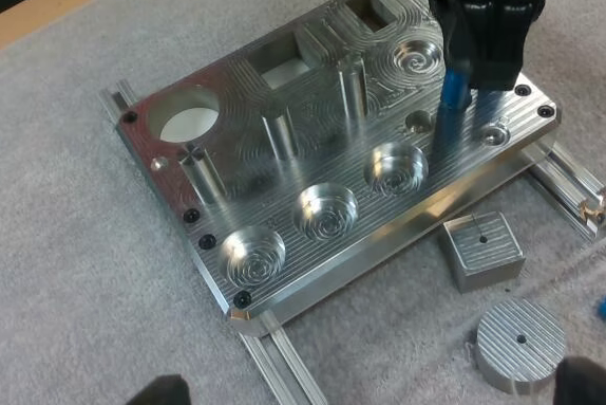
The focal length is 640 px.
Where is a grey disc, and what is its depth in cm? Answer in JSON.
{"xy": [519, 336], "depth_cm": 37.1}
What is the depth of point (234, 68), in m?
0.455
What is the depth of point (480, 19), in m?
0.291
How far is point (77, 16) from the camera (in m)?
0.583
